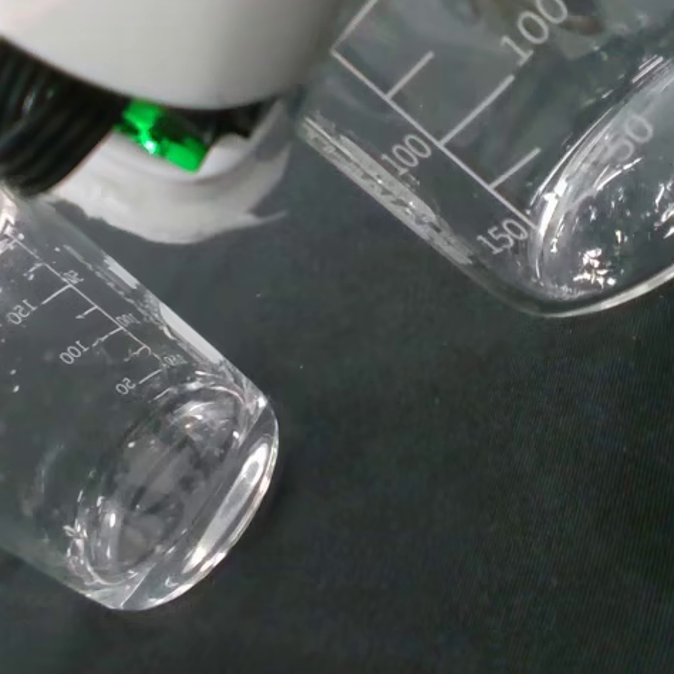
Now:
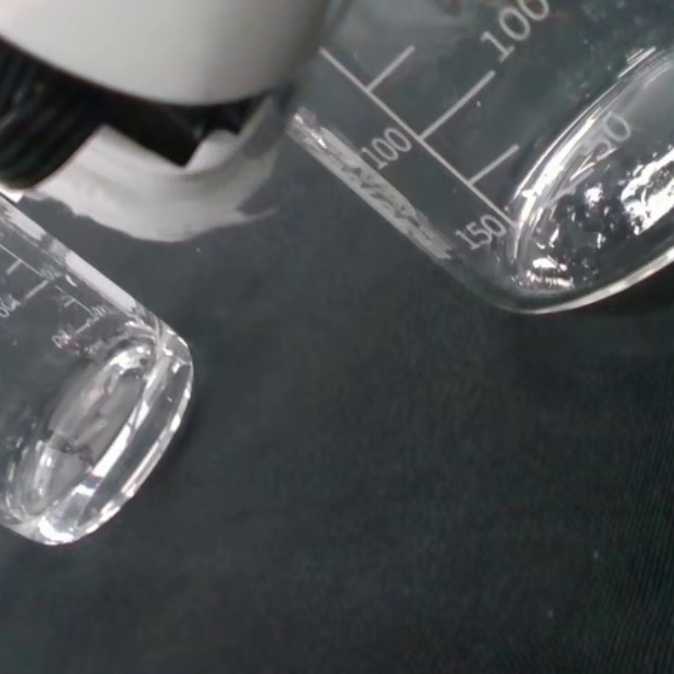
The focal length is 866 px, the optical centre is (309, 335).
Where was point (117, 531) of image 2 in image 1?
[204, 600]
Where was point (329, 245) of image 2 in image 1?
[425, 302]
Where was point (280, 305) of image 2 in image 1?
[376, 362]
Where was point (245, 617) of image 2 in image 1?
out of view
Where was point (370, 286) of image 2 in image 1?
[488, 351]
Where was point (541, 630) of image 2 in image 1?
out of view
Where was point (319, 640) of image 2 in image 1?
out of view
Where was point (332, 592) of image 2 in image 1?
out of view
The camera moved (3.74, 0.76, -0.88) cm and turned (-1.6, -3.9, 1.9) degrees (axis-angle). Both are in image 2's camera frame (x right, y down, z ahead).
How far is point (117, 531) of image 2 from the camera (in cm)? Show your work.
In image 1: (204, 600)
Lens distortion: small
Without the rotation = (204, 600) rotated by (1.6, 3.9, -1.9) degrees = (272, 575)
Disparity in x = 272 - 117 = 155 px
Pixels from centre = 272 - 309 = -37 px
Depth = (focal length × move right - pixels from centre × move ahead) / disparity = (866 × 3.74 - (-37) × (-0.88)) / 155 = (3238.84 - 32.56) / 155 = 3206.28 / 155 = 20.7 cm
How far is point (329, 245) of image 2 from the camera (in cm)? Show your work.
In image 1: (425, 302)
Lens distortion: small
Without the rotation = (425, 302) rotated by (1.6, 3.9, -1.9) degrees = (484, 272)
Disparity in x = 484 - 329 = 155 px
Pixels from centre = 484 - 309 = 175 px
Depth = (focal length × move right - pixels from centre × move ahead) / disparity = (866 × 3.74 - 175 × (-0.88)) / 155 = (3238.84 - (-154)) / 155 = 3392.84 / 155 = 21.9 cm
